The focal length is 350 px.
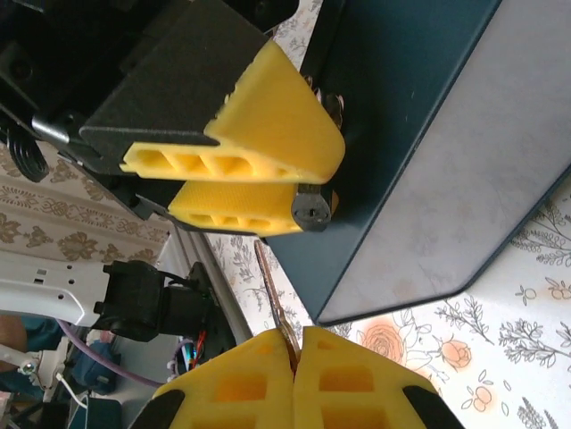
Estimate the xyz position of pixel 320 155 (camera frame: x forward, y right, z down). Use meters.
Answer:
(0.102, 0.009, -0.017)

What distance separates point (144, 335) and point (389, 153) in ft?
1.348

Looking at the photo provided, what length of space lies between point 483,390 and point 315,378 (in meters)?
0.186

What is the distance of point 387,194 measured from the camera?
11.9 centimetres

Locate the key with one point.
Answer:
(275, 299)

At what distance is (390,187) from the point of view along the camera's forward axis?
0.117 metres

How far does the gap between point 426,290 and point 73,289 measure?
36.4cm

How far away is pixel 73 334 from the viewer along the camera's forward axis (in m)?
0.391

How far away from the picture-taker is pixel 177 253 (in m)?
0.676

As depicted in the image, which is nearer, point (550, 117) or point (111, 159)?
point (111, 159)

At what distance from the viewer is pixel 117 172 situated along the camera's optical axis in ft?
0.355

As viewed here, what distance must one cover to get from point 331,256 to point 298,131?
62 mm

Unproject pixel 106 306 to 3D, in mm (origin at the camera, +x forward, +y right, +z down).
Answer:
(390, -205, 103)

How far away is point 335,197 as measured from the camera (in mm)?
131

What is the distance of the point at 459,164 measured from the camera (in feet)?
0.416

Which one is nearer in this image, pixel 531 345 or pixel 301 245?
pixel 301 245

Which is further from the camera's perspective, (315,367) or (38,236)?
(38,236)

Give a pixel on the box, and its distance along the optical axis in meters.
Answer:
[446, 134], 0.113 meters

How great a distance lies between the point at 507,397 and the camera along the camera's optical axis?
190 mm
